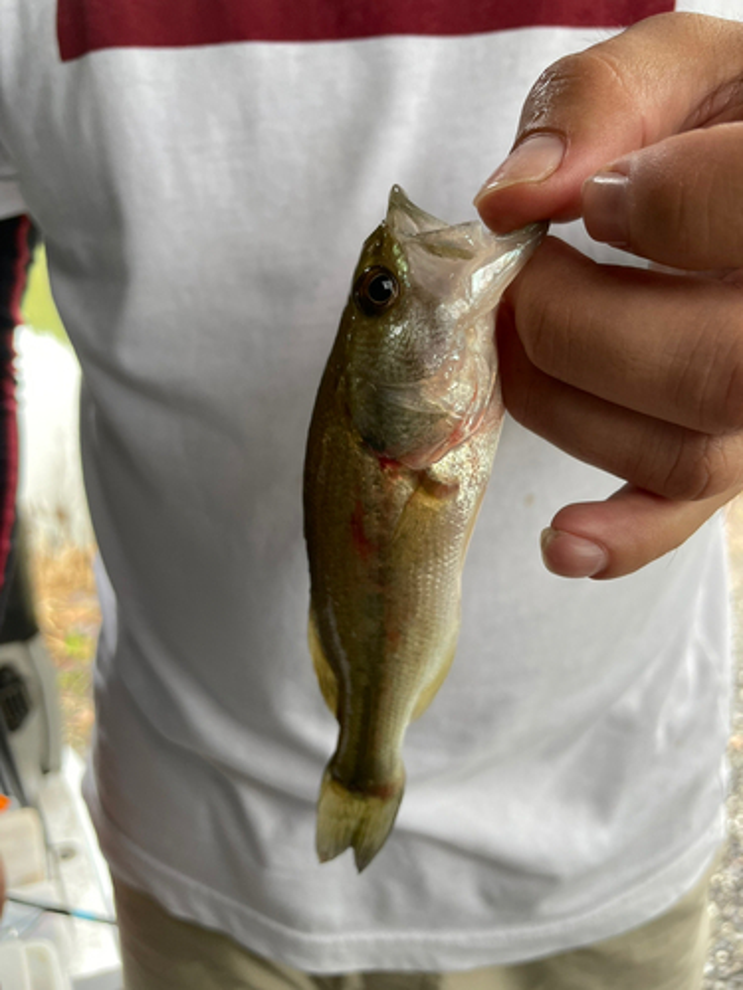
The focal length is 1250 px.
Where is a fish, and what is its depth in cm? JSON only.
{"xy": [399, 495], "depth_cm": 23.3}
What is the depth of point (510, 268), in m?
0.206
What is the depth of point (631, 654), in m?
0.284
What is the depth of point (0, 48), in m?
0.254
